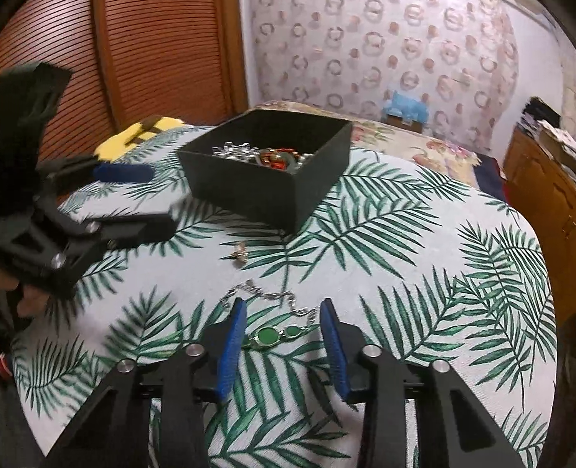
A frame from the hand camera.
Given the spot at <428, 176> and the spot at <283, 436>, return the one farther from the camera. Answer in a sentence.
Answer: Of the spot at <428, 176> and the spot at <283, 436>, the camera is farther from the spot at <428, 176>.
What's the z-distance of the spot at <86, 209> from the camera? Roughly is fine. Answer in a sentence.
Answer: The z-distance from the camera to the spot at <86, 209> is 249 mm.
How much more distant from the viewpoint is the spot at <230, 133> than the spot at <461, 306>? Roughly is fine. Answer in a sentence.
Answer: Taking the spot at <461, 306> as the reference, the spot at <230, 133> is farther away by 117 mm.
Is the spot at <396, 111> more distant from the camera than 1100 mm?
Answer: yes
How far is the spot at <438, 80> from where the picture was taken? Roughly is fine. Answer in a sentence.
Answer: From where the picture was taken, the spot at <438, 80> is about 1294 mm away.
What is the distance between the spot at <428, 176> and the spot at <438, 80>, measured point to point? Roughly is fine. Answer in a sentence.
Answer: The actual distance between the spot at <428, 176> and the spot at <438, 80> is close to 1876 mm.
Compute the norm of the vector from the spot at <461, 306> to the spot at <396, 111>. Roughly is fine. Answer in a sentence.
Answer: The estimated distance from the spot at <396, 111> to the spot at <461, 306> is 1938 mm.
